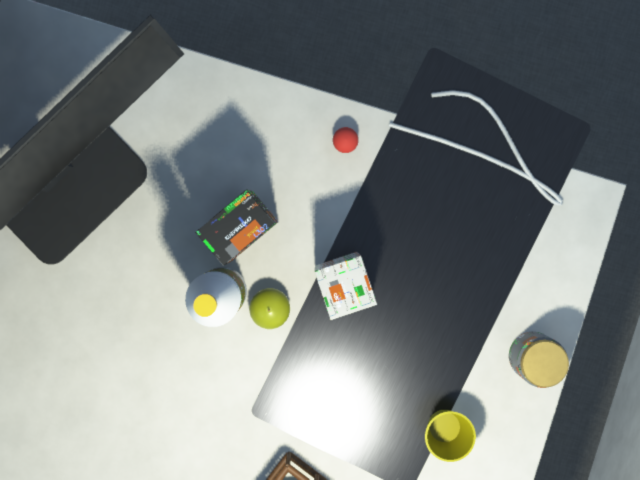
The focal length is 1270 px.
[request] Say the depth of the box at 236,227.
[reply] From where the picture was taken, the box at 236,227 is about 5.8 ft away.
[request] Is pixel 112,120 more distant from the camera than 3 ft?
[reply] yep
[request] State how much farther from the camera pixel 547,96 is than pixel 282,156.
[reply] With pixel 282,156 set to zero depth, pixel 547,96 sits at 2.0 ft.
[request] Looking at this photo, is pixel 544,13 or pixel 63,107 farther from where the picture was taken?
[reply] Seen from the camera, of pixel 544,13 and pixel 63,107 the further one is pixel 544,13.
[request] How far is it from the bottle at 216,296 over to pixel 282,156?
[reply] The distance separating the bottle at 216,296 and pixel 282,156 is roughly 1.1 ft.
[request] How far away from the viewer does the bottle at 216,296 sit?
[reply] Relative to the camera, the bottle at 216,296 sits at a depth of 5.6 ft.
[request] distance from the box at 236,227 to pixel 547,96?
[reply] The 3D distance between the box at 236,227 and pixel 547,96 comes to 3.3 ft.
